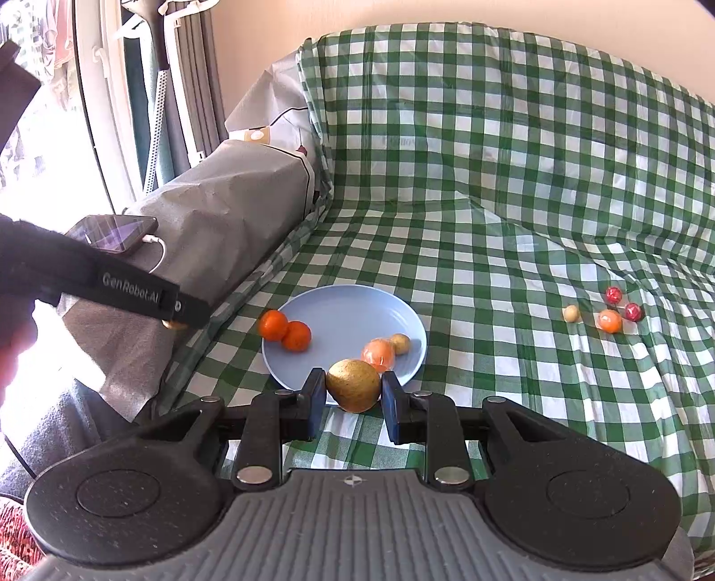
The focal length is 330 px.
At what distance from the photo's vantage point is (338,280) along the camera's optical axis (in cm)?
52.8

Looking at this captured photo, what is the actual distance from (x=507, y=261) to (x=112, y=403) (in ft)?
2.05

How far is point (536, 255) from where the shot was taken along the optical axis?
551 mm

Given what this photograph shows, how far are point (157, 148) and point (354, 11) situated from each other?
633mm

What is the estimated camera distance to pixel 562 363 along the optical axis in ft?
1.24

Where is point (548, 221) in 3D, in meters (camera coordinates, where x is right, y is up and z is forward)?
(0.412, 0.167, 0.612)

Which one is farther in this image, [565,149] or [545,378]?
[565,149]

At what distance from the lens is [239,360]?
15.83 inches

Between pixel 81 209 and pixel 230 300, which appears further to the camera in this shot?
pixel 81 209

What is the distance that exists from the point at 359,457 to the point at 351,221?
481 mm

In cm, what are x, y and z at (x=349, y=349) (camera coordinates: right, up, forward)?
(-0.7, -6.2, 41.0)

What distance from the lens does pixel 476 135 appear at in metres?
0.60

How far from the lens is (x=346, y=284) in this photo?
1.560 ft

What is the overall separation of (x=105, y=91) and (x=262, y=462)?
125.9 centimetres

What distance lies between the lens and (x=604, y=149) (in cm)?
50.5

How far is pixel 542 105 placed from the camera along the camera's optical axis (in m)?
0.52

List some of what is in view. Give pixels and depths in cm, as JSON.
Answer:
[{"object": "green checked cloth", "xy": [490, 250], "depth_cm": 57.7}, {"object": "similar yellow-brown fruit", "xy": [354, 385], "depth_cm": 12.8}]

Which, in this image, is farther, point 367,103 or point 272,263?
point 367,103
